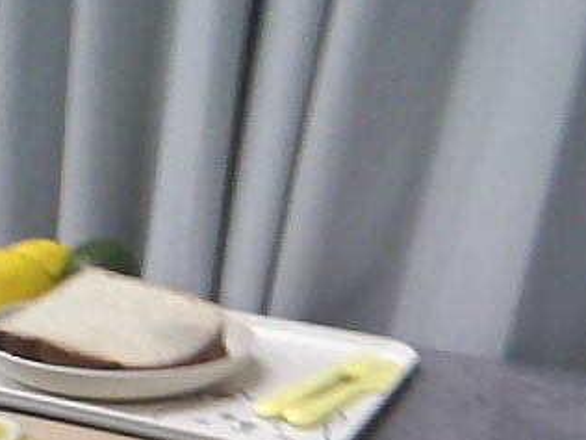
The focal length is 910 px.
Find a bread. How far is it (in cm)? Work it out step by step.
Pixel: (99, 320)
Edges: (17, 311), (222, 328)
Size in the image = sqrt((222 - 17)^2 + (328 - 311)^2) = 206 px
Actual size ≈ 14.3 cm
Depth = focal length * actual size / size in the image = 910 * 14.3 / 206 = 63.2 cm
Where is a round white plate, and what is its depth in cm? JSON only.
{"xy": [54, 379], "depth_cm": 57.2}
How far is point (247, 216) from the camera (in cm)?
83.5
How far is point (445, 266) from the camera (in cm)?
82.2
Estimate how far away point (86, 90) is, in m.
0.866
